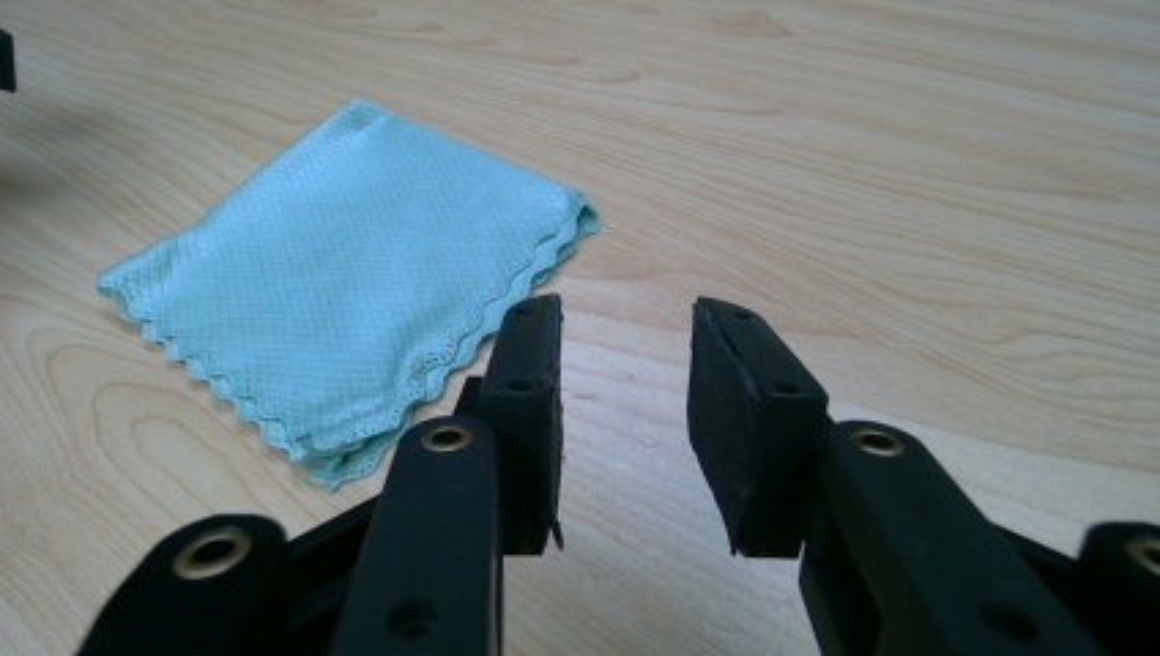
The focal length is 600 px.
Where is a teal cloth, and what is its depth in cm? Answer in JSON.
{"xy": [332, 293], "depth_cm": 19.5}
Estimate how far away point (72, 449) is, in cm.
17.0
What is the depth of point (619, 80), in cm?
26.4
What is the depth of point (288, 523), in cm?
15.1
